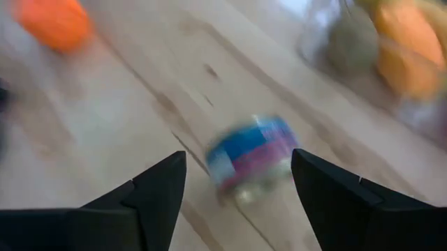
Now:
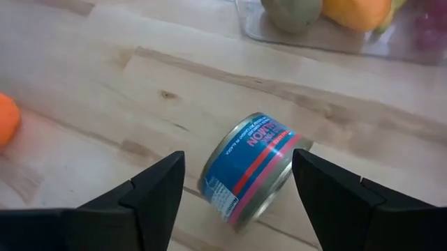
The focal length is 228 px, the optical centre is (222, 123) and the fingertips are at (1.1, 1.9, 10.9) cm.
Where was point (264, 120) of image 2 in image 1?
[280, 122]
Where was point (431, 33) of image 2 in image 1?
out of view
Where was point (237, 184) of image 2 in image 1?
[237, 158]
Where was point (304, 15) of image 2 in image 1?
[356, 59]
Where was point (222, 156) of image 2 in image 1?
[235, 135]
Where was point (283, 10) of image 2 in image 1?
[341, 47]
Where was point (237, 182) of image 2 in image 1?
[237, 157]
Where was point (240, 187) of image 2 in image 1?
[239, 162]
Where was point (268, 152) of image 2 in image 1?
[272, 146]
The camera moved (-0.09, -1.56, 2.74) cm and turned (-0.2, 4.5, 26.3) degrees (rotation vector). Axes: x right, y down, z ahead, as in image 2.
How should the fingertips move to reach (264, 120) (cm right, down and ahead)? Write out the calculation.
Same point in image 1: (280, 122)
Lens distortion: small
Corrected for the turn = (280, 122) rotated by (0.2, -4.5, -26.3) degrees = (255, 100)
Parallax in y = 100 - 120 = -20 px
Pixels from centre = 100 - 123 = -23 px
Depth = (focal length · move down - pixels from centre · move ahead) / parallax = (228 · (-1.56) - (-23) · 2.74) / (-20) = (-355.68 - (-63.02)) / (-20) = -292.66 / (-20) = 14.6 cm
Right of the camera = (x - centre x) · depth / focal length = (264 - 222) · 14.6 / 228 = 2.7 cm
Down from the camera = (y - centre y) · depth / focal length = (120 - 123) · 14.6 / 228 = -0.2 cm
Offset = (right, down, depth) - fingertips = (2.7, -0.2, 14.6) - (1.1, 1.9, 10.9) = (1.6, -2.1, 3.7) cm
Between the fingers? no
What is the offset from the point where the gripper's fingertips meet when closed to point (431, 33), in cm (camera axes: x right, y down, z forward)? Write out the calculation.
Same point in image 1: out of view, so can't triangulate
Depth ≈ 22.1 cm
Right of the camera ≈ 20.6 cm
Down from the camera ≈ -8.8 cm
Offset = (right, down, depth) - fingertips = (20.6, -8.8, 22.1) - (1.1, 1.9, 10.9) = (19.5, -10.7, 11.2) cm
Between the fingers? no
